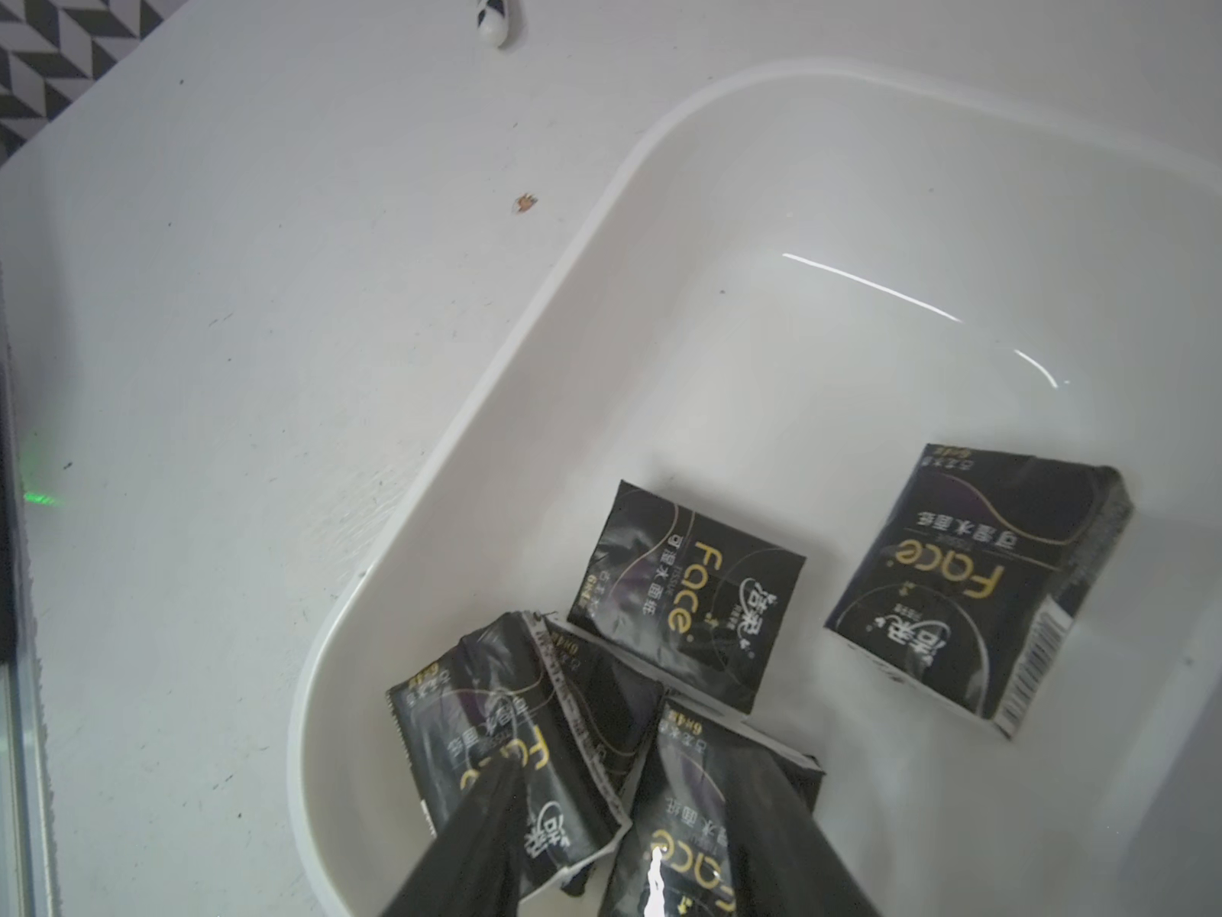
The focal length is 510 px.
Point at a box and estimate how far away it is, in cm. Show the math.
Location: (990, 552)
Edges: (917, 683), (1042, 458)
Apparent size = √((1042 - 917)² + (683 - 458)²) = 257 px
True size ≈ 6.4 cm
Distance from the camera = focal length · true size / apparent size = 510 · 6.4 / 257 = 12.7 cm
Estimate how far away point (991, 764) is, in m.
0.147
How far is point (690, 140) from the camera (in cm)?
14.9
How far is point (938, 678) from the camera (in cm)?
13.0
